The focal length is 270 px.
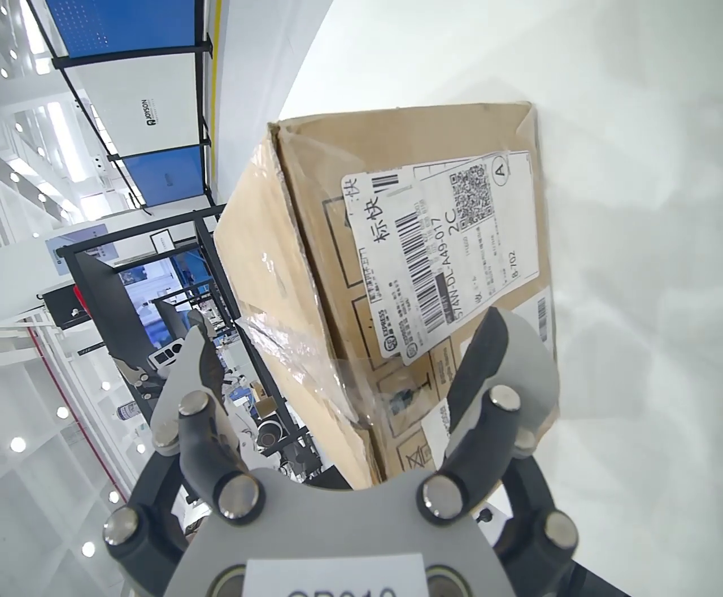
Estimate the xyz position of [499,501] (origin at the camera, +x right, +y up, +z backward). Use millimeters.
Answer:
(182, -264, -328)

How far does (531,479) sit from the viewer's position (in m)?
0.067

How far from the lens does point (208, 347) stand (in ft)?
0.305

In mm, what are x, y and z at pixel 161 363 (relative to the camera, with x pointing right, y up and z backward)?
(-304, -115, -425)

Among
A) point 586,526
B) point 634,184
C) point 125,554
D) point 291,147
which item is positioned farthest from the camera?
point 586,526

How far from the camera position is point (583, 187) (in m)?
0.148

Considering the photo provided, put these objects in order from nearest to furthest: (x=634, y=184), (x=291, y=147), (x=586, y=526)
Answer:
(x=291, y=147) < (x=634, y=184) < (x=586, y=526)

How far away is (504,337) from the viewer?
0.077 meters

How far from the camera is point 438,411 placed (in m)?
0.137

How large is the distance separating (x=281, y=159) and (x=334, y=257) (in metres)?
0.037

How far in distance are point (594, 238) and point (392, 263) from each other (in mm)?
134

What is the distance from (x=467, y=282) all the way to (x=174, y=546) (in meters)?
0.143

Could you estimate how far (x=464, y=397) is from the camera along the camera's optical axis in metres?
0.079

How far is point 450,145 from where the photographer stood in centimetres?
12.2

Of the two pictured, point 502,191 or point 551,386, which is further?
point 502,191

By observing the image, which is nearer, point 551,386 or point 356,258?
point 551,386

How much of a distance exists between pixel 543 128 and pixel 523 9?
64mm

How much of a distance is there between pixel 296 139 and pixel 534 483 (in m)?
0.120

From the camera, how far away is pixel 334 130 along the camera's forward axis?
0.311 ft

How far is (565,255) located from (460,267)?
0.093m

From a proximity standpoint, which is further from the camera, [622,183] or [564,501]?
[564,501]

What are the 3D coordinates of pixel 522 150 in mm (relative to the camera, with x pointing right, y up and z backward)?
(95, 80, -150)

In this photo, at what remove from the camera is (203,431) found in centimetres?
6.4
